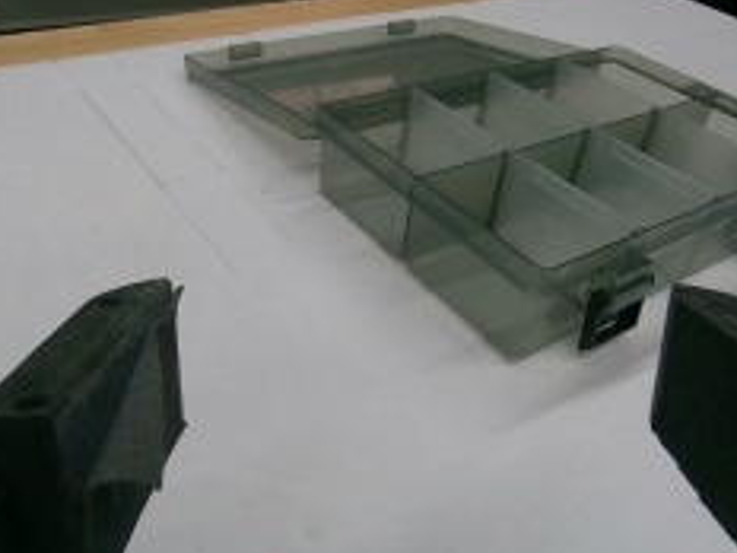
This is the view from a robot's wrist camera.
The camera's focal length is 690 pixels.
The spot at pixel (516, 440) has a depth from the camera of twenty-one centimetres.
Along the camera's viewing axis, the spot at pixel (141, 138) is thirty-four centimetres out.
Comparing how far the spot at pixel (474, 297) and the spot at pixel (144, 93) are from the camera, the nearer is the spot at pixel (474, 297).
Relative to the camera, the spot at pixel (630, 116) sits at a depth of thirty-one centimetres.
